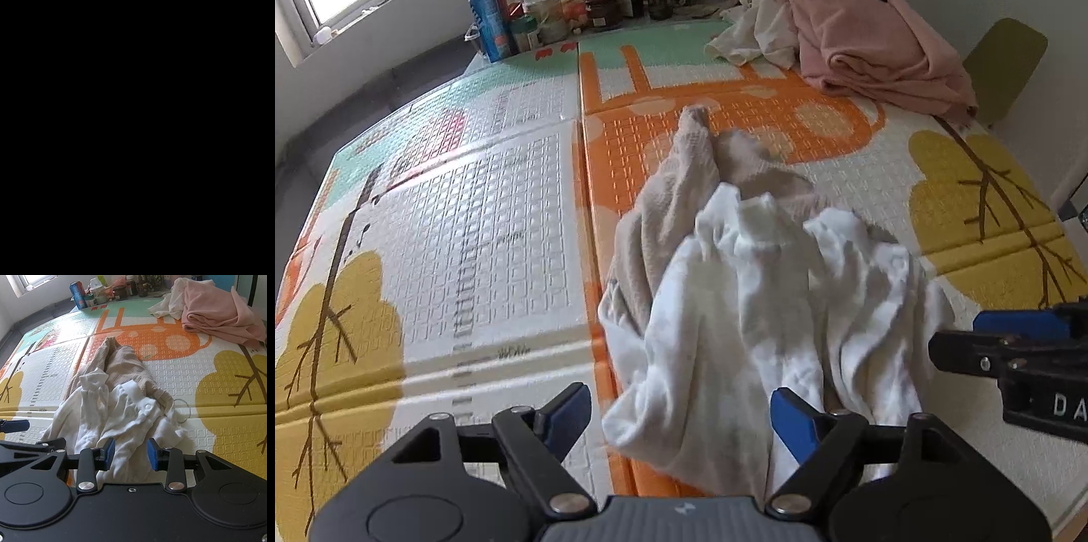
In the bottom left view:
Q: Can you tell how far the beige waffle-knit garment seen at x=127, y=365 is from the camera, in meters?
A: 0.303 meters
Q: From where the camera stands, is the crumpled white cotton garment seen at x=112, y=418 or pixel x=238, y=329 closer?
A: the crumpled white cotton garment seen at x=112, y=418
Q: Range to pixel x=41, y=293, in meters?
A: 1.034 meters
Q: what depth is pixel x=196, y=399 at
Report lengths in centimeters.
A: 29.5 centimeters
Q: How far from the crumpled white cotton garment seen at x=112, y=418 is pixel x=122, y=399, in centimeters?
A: 3.4 centimeters
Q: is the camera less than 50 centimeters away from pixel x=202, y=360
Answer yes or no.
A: yes
